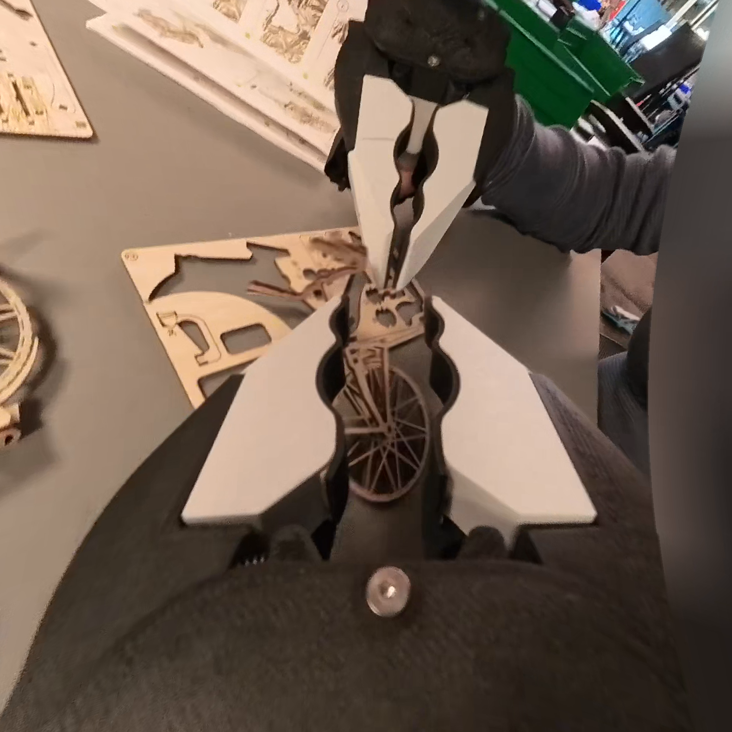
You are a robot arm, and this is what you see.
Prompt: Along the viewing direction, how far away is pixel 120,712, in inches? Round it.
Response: approx. 2 inches

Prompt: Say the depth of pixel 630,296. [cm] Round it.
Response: approx. 232 centimetres

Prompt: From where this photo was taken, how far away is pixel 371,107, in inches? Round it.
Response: approx. 6 inches

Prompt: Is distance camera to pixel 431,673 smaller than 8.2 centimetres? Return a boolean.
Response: true

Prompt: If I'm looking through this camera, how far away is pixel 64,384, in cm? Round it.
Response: approx. 15 centimetres

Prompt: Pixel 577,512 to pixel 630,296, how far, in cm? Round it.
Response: approx. 288 centimetres

